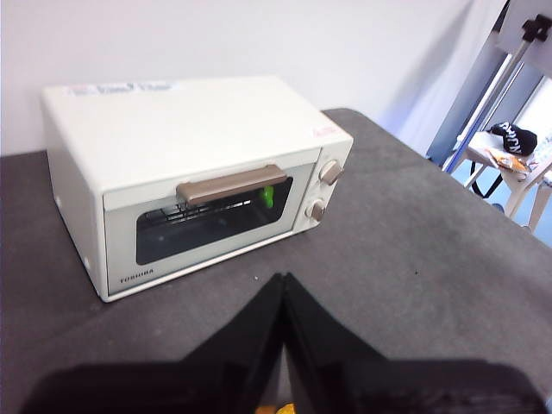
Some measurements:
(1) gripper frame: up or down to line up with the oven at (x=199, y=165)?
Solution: In gripper coordinates, pointing straight at the oven at (x=199, y=165) requires the gripper to move down.
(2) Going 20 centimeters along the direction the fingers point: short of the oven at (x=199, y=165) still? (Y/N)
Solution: Y.
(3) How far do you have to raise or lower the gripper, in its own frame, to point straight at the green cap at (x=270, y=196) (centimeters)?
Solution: The TCP, moving up or down in the gripper frame to center on the green cap at (x=270, y=196), needs to go 10.9 centimeters down.
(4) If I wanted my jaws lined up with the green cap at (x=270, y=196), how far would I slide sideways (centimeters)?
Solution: I need to move sideways to line up with the green cap at (x=270, y=196), and the move is 1.8 centimeters to the left.
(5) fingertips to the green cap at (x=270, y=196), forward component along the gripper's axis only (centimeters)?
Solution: Projected onto the approach axis, the distance from the fingertips to the green cap at (x=270, y=196) comes to 42.4 centimeters.
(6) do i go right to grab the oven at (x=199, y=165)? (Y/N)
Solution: N.
